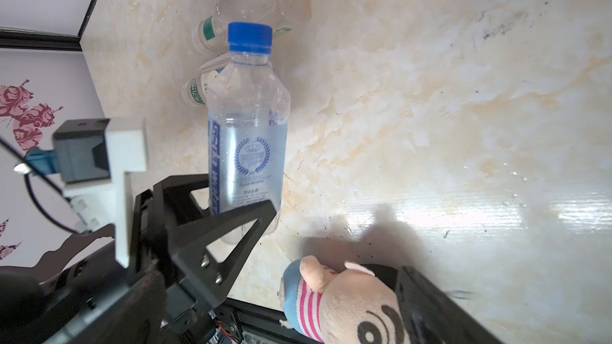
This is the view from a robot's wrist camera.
Query: Which gripper side, right or left, should face away from the plush doll for a sideways push, as the camera sees it?
Result: left
Query: Seen from the camera, does reaching the plush doll from its left put the hand between the blue-labelled bottle at (249, 97) and the plush doll?
Result: yes
Query: If the gripper ignored the item closer to the image's bottom edge, which of the plush doll or the blue-labelled bottle at (249, 97) would it pick?
Result: the blue-labelled bottle
